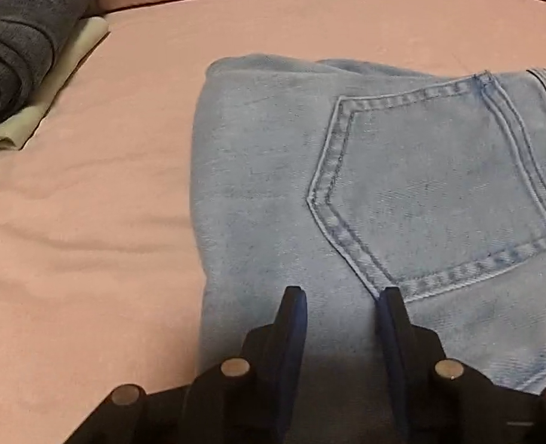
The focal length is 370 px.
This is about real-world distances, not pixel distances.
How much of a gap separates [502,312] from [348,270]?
0.183ft

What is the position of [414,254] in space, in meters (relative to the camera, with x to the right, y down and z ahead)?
(0.051, 0.012, 0.126)

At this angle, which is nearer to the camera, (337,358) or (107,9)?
(337,358)

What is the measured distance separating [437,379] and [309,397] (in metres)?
0.049

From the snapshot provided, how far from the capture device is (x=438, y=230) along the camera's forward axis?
0.128 m

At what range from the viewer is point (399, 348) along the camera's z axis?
0.083 m

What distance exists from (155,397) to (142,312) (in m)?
0.069

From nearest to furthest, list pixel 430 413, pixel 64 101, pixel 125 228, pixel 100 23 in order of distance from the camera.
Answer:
pixel 430 413, pixel 125 228, pixel 64 101, pixel 100 23

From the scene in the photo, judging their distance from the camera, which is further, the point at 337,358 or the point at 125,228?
the point at 125,228

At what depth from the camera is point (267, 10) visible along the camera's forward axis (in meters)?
0.298

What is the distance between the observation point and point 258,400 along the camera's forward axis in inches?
2.85

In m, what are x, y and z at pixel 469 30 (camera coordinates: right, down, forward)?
(0.166, -0.171, 0.258)

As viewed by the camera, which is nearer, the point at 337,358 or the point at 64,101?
the point at 337,358

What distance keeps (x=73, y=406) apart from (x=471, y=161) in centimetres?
19.6

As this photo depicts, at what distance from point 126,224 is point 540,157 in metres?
0.193

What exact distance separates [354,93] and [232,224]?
8.7 cm

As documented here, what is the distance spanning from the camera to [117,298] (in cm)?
14.6

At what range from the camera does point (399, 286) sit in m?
0.121

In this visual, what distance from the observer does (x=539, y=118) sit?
0.132 metres

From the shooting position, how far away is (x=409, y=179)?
14.2 cm

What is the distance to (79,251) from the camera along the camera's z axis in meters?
0.162

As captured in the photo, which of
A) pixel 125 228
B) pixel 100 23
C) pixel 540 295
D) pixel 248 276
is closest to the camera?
pixel 540 295

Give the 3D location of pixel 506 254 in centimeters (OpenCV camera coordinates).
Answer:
(8.6, 1.3, 11.7)
